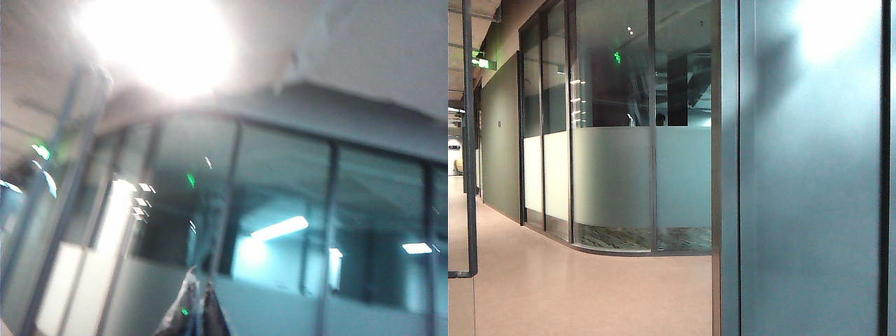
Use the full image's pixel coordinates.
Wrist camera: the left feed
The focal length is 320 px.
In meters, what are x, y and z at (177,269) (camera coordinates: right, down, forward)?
(-0.422, 0.812, 2.557)

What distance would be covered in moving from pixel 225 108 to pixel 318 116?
0.821 meters

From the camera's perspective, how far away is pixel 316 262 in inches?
106.34

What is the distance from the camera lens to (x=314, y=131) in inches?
109.93

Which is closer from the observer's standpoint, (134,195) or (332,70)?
(332,70)

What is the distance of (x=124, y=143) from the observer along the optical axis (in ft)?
11.256

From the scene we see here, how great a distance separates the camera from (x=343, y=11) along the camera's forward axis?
1583mm

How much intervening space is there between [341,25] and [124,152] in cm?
246.5

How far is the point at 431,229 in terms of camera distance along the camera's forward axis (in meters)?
2.851

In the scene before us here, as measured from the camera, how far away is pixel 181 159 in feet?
9.791

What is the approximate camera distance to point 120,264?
2.721 metres

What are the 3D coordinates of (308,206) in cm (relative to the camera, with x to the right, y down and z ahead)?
(72.1, 34.6, 289.6)

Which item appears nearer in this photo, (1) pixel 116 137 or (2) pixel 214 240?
(2) pixel 214 240

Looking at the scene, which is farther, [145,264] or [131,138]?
[131,138]

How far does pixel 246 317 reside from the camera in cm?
240.9

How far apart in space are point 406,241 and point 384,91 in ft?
4.758

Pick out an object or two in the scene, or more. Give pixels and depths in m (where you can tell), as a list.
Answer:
- bright ceiling lamp [157,42]: 2.086 m
- glass wall [280,211]

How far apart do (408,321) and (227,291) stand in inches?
58.39
